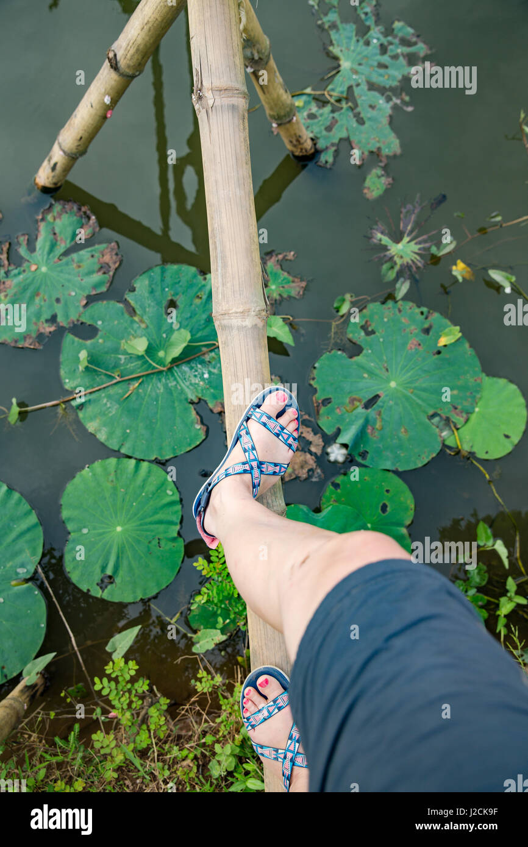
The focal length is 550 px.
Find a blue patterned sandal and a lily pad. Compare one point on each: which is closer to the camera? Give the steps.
Blue patterned sandal: pixel (250, 455), depth ≈ 74.5 cm
Lily pad: pixel (141, 351), depth ≈ 104.6 cm
Compare the depths: 74.5 < 104.6
Answer: blue patterned sandal
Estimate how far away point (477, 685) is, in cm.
37.9
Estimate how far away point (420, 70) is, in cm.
122.1
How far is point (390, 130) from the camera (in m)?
1.209
